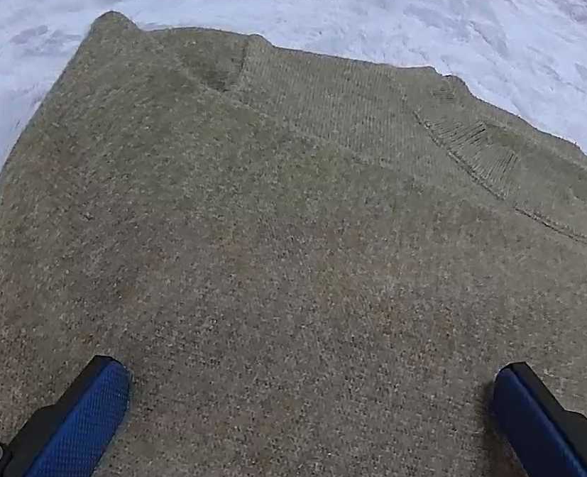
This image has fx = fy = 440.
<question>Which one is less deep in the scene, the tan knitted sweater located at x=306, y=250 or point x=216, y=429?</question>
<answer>Looks like point x=216, y=429.</answer>
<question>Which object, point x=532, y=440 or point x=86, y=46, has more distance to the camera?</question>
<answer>That would be point x=86, y=46.</answer>
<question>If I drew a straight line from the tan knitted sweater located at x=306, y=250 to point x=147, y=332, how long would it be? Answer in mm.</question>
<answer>Best guess: 51 mm.</answer>
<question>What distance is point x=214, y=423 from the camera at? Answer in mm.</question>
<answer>That's 91 mm.</answer>
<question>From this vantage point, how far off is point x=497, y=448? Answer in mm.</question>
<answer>Approximately 97 mm.</answer>
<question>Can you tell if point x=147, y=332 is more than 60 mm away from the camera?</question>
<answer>yes</answer>
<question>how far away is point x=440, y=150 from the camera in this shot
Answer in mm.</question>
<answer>Close to 179 mm.</answer>
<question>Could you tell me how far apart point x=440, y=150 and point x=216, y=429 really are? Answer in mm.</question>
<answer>roughly 145 mm</answer>
